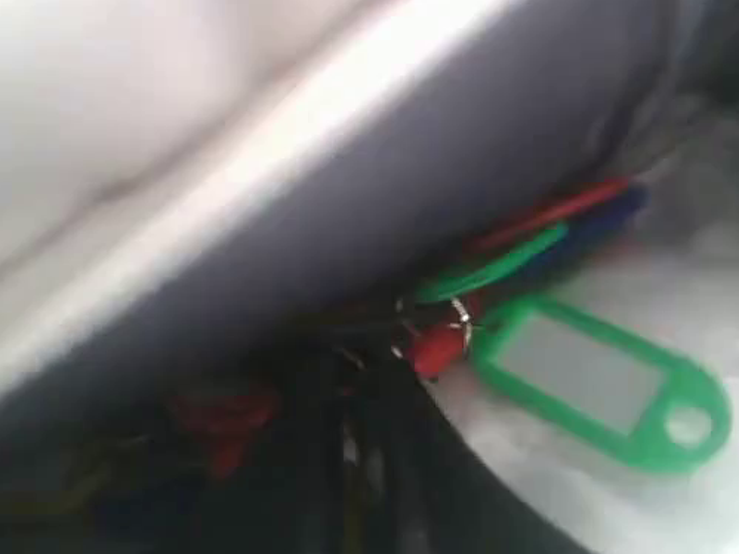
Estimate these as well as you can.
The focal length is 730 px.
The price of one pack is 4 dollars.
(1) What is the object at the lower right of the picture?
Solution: It is a green plastic key tag with a pale label window and a hole at one end.
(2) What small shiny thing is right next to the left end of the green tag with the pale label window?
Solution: A small metal ring is next to the left end of that tag.
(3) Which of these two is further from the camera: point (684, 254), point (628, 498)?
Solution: Point (684, 254).
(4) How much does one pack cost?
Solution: 4 dollars
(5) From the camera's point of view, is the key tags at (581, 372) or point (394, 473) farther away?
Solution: The key tags at (581, 372).
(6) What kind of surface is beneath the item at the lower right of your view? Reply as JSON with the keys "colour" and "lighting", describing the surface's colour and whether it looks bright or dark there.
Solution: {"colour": "white", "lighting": "bright"}
